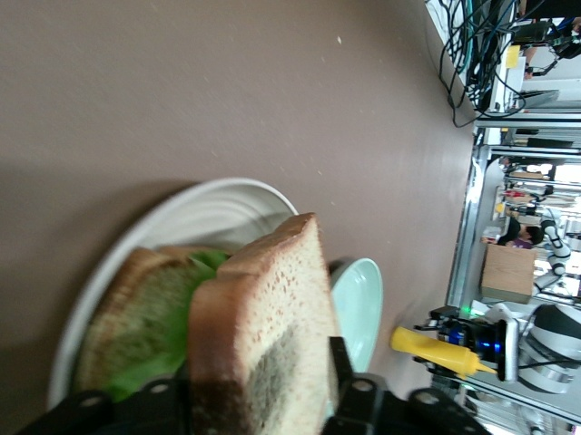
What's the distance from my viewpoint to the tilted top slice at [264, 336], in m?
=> ~0.132 m
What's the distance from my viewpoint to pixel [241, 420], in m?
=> ~0.113 m
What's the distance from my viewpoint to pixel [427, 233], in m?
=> ~0.837 m
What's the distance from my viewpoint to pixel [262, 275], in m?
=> ~0.137 m
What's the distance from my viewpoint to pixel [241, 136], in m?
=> ~0.244 m
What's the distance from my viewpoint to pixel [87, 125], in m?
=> ~0.159 m
